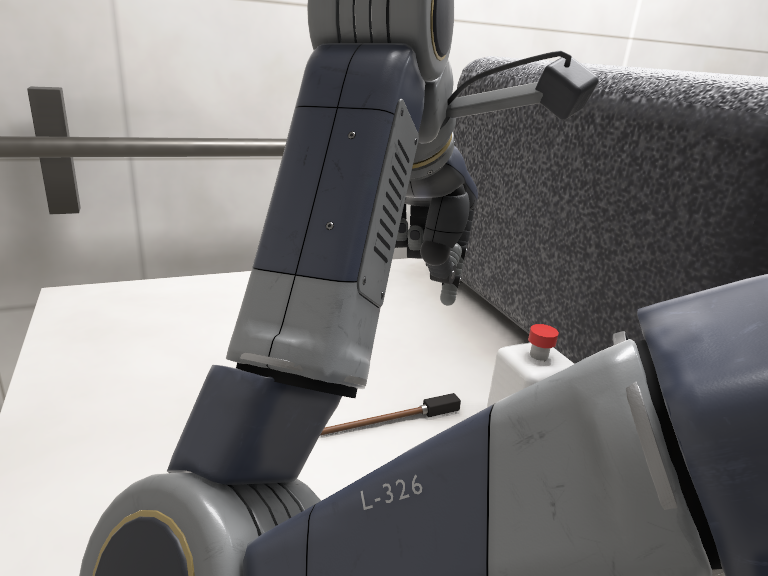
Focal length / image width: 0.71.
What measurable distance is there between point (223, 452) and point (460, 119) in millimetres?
1071

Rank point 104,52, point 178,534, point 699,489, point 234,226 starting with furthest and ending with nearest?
point 234,226 > point 104,52 > point 178,534 > point 699,489

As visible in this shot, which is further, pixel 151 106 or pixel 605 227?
pixel 151 106

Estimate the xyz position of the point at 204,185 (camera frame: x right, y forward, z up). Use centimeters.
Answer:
(-62.7, 193.0, 35.8)

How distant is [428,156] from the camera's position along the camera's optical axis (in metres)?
0.360

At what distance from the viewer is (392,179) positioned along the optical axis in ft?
0.902

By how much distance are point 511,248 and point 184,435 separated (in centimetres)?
89.0

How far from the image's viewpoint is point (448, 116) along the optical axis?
349mm

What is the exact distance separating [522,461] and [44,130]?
1.797 m

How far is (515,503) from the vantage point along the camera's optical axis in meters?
0.174

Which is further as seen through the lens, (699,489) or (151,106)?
(151,106)

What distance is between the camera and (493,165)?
1.094m

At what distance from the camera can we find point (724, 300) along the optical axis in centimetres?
18.2

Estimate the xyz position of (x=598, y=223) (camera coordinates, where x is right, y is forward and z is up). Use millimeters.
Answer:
(331, 851, 99)

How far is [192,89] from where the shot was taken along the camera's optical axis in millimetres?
1794

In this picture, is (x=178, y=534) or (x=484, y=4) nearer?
(x=178, y=534)

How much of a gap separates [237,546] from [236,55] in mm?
1850

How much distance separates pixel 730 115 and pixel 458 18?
159.9 centimetres

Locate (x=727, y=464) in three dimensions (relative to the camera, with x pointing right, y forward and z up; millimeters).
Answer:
(88, 142, -45)

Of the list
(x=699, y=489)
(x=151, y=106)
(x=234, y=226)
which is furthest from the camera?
(x=234, y=226)

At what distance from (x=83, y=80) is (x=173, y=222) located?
20.06 inches

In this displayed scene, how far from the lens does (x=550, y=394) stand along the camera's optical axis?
178 millimetres

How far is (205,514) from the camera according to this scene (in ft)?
0.732
